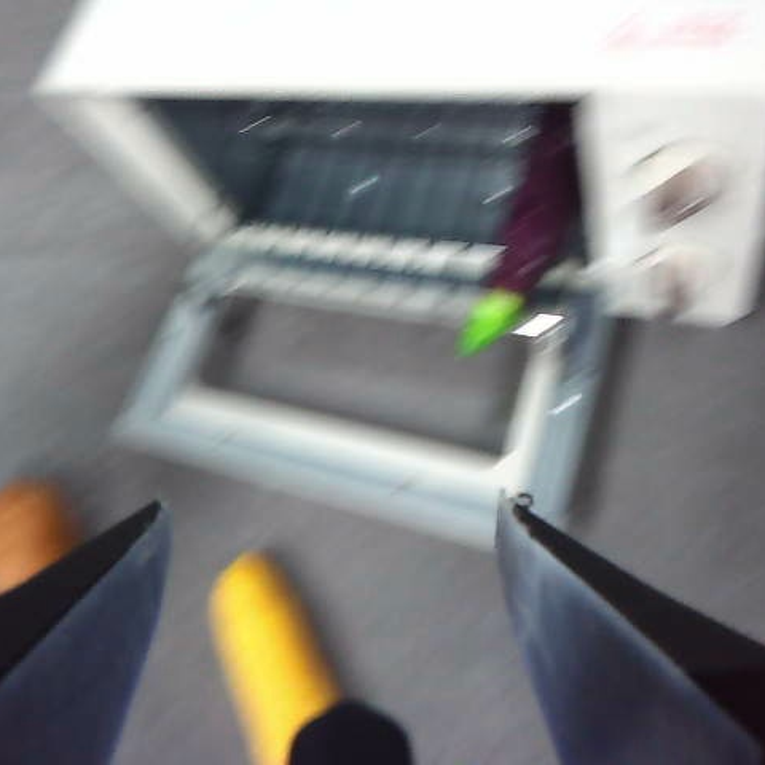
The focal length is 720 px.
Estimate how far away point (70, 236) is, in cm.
65.8
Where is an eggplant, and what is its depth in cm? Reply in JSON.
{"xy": [533, 223], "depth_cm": 36.5}
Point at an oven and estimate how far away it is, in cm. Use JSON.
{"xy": [455, 48], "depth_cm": 30.4}
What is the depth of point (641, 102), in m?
0.276
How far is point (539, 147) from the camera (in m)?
0.370
